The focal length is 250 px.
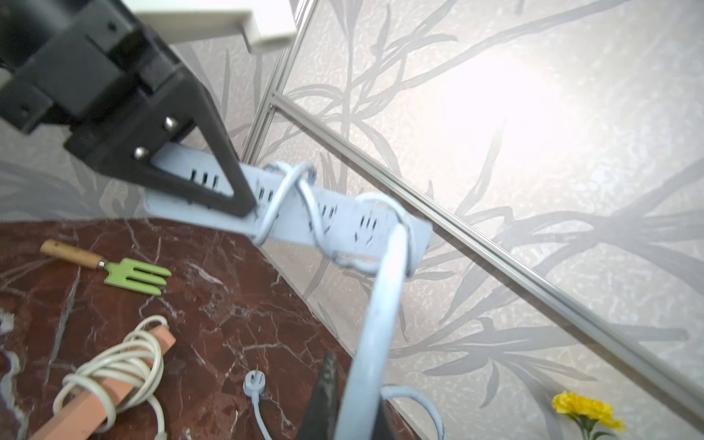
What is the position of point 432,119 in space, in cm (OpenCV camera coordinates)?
(18.8, -20.3, 52.6)

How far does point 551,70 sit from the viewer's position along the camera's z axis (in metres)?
0.43

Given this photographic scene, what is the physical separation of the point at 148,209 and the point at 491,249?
49.2 cm

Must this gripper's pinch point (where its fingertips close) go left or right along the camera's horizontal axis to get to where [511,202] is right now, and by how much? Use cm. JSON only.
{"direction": "right", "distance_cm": 31.6}

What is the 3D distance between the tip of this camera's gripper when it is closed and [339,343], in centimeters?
60.1

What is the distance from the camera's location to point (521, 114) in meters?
0.45

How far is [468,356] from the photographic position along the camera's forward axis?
51.3 cm

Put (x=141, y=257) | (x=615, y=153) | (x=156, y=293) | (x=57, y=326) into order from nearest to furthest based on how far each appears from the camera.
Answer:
(x=57, y=326) → (x=615, y=153) → (x=156, y=293) → (x=141, y=257)

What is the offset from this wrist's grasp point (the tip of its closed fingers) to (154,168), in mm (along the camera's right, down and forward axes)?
(-110, -79, 47)

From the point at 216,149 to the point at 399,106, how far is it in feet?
1.65

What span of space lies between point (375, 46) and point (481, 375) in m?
0.71

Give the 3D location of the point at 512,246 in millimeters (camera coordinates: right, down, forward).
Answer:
(320, 44, 468)

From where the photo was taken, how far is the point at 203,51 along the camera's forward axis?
561 millimetres

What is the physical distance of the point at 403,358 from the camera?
58.0cm

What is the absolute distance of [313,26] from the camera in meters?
0.66

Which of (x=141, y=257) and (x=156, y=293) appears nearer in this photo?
(x=156, y=293)

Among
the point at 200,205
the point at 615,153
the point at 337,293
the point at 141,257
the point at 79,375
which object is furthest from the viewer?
the point at 337,293

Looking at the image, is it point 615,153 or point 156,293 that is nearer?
point 615,153

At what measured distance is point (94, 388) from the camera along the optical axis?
0.909 ft

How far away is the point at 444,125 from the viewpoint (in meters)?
0.52

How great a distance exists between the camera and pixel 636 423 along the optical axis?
0.39 metres

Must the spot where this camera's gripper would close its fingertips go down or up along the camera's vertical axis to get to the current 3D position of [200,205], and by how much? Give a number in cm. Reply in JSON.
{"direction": "up", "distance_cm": 6.0}

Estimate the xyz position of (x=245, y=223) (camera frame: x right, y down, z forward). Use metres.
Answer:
(-0.069, 0.001, 0.174)

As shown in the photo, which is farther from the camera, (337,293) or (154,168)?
(337,293)

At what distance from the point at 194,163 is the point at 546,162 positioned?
0.54 m

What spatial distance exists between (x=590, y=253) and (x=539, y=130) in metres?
0.21

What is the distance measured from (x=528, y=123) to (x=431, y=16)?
11.33 inches
